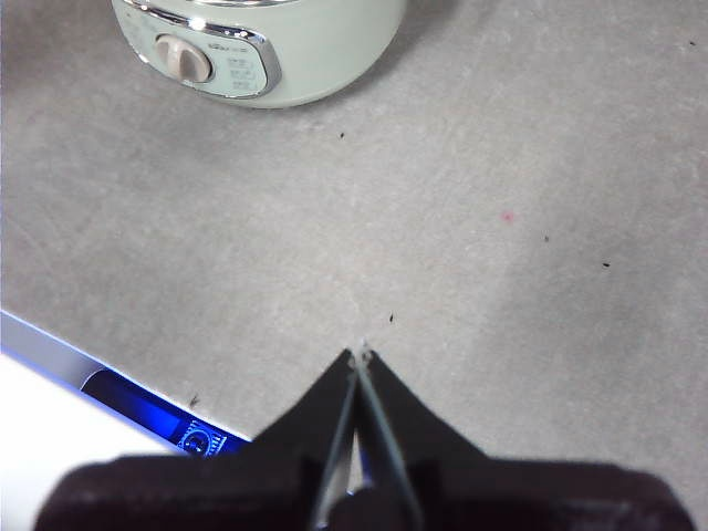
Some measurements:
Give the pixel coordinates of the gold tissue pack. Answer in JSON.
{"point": null}

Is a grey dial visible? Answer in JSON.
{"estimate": true}

